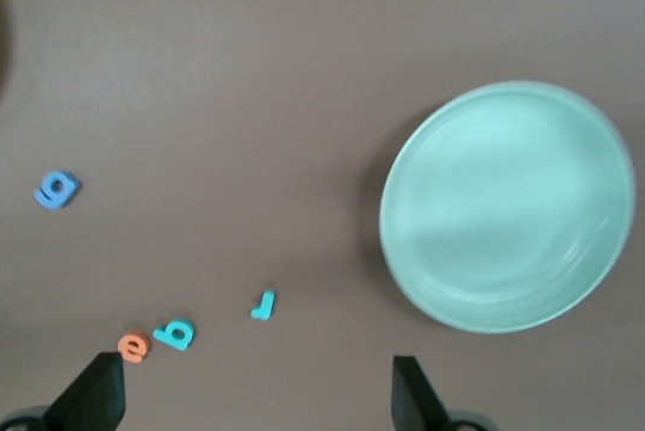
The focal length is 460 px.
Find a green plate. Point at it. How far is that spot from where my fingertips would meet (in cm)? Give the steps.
Where the fingertips would meet: at (262, 365), depth ≈ 16.4 cm
Green plate: at (508, 204), depth ≈ 37.9 cm
Forward = object depth - fingertip depth = 37.9 - 16.4 = 21.5 cm
Right of the fingertips ≈ 18.9 cm
Down from the fingertips ≈ -5.4 cm
Straight-line distance = √(forward² + right² + down²) = √(21.5² + 18.9² + (-5.4)²) = 29.1 cm
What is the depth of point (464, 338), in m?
0.407
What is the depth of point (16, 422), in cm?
10.8
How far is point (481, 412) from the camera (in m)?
0.421
